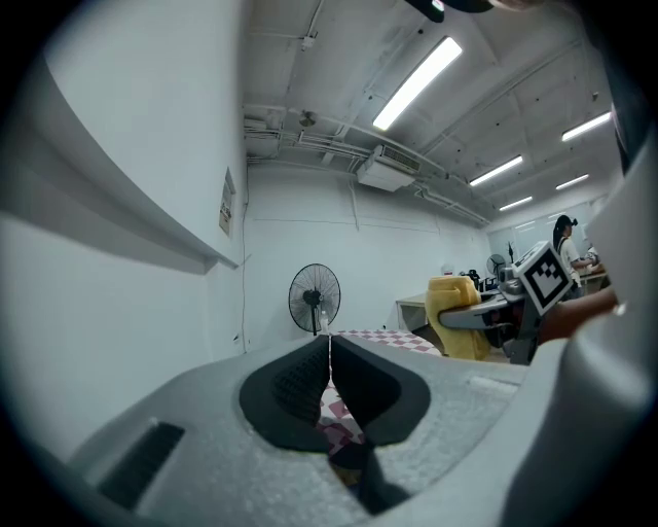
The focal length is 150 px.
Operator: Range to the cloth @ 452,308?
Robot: I'd estimate 0.19 m.
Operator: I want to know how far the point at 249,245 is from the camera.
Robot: That's 1.94 m.
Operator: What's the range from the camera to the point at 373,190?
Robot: Approximately 2.87 m.
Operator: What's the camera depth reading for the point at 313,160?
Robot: I'd say 2.36 m.
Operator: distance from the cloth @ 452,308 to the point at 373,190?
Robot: It comes to 3.11 m.
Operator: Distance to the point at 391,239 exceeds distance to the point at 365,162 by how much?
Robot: Estimated 0.48 m.
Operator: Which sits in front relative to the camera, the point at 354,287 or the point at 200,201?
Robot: Going with the point at 200,201.
